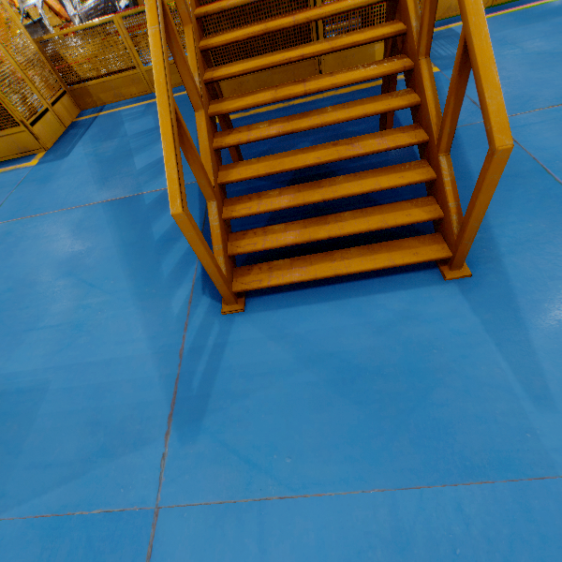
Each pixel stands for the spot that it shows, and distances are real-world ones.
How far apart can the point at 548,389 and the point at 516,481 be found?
2.22ft

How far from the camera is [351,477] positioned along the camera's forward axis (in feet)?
6.39

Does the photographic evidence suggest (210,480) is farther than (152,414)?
No

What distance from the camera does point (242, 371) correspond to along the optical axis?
2555 millimetres

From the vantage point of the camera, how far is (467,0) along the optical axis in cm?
190

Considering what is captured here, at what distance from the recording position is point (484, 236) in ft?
9.54

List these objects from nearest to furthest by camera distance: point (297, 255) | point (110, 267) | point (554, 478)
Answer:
point (554, 478) → point (297, 255) → point (110, 267)

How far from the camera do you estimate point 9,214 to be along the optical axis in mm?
5135

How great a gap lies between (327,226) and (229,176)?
3.58ft

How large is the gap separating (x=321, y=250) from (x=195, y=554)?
264 centimetres

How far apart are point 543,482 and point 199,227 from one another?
3.87 metres

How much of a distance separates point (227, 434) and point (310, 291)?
4.68ft

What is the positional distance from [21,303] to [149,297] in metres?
1.76

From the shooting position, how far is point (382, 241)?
10.3 ft

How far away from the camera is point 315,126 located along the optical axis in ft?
9.53

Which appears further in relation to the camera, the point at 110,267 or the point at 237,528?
the point at 110,267

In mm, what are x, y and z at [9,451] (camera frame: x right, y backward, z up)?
(-2285, -2533, -1442)

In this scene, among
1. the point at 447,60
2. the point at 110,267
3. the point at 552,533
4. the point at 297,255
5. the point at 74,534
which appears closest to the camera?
the point at 552,533

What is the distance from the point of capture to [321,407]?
2.24 m

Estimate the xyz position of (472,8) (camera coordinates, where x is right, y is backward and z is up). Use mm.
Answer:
(1203, -1890, 1707)

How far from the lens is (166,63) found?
218 centimetres

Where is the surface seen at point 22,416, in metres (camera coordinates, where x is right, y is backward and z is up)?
(-2.33, -2.72, -1.22)
